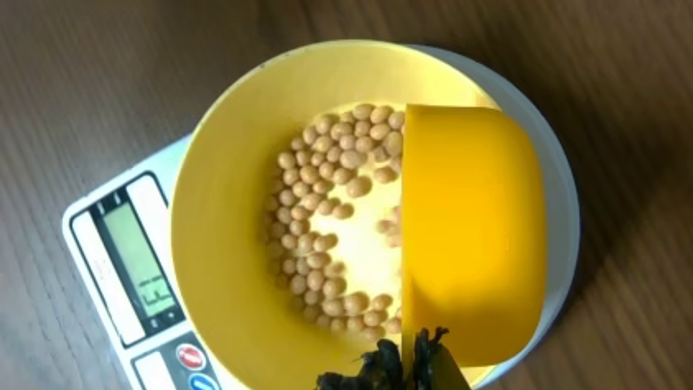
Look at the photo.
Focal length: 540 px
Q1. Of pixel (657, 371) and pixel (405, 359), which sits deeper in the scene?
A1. pixel (657, 371)

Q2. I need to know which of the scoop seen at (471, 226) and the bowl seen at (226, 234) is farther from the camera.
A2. bowl

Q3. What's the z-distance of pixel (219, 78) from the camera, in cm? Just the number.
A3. 26.3

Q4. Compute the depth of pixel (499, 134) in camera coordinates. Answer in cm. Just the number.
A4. 12.1

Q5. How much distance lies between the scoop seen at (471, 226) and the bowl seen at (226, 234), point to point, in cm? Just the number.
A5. 10.9

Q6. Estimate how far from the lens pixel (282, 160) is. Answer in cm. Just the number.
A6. 20.6

